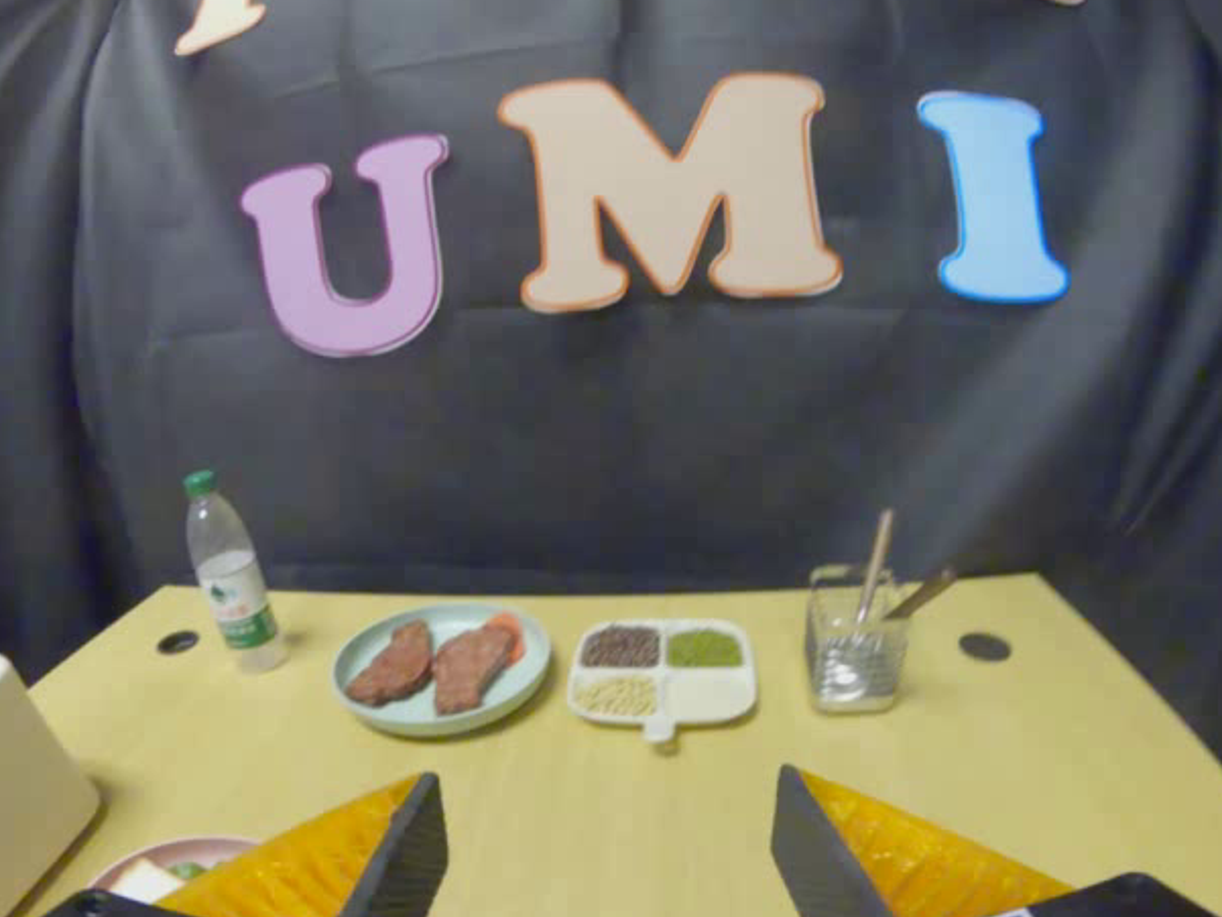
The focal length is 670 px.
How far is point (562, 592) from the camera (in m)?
0.814
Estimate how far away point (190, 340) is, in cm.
69.8
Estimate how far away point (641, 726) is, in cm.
52.0
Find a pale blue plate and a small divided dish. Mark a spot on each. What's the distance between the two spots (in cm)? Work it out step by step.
Pale blue plate: at (450, 619), depth: about 67.7 cm
Small divided dish: at (649, 694), depth: about 54.2 cm
Offset across the image: about 20.8 cm
Depth offset = 67.7 - 54.2 = 13.5 cm
Total distance = sqrt(offset across the image^2 + depth offset^2) = sqrt(20.8^2 + 13.5^2) = 24.8 cm
